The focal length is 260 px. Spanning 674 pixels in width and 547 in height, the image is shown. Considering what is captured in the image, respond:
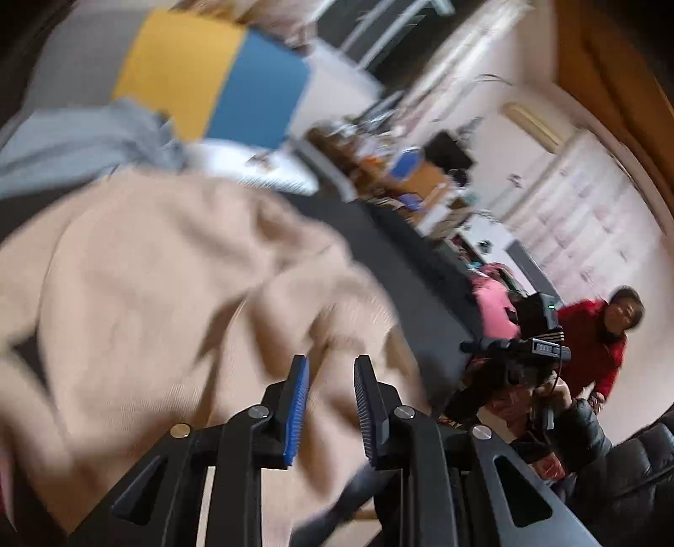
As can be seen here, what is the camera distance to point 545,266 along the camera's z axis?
89.23 inches

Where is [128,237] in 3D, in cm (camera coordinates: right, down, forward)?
(-24.2, -6.5, 23.4)

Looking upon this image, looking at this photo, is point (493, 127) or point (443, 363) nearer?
point (443, 363)

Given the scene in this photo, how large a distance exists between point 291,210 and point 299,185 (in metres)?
0.408

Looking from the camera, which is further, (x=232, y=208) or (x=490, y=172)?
(x=490, y=172)

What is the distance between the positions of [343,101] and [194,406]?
67.87 inches

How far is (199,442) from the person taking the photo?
65 mm

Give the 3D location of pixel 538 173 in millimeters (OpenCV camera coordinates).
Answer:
(2416, -1395, 2079)

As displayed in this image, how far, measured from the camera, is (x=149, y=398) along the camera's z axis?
16.1 cm

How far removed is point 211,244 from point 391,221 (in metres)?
0.641

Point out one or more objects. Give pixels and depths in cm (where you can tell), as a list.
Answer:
- beige ribbed knit garment (169,295): 23.0 cm
- crumpled grey-blue cloth (84,139)

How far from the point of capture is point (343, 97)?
4.199 feet

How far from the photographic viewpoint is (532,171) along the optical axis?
2124 millimetres

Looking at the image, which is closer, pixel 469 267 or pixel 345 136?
pixel 345 136

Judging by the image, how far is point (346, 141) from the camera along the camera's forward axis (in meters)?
1.364

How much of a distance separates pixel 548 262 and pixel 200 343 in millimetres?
3349

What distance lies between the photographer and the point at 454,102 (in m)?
1.597

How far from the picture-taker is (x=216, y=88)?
64.1 cm
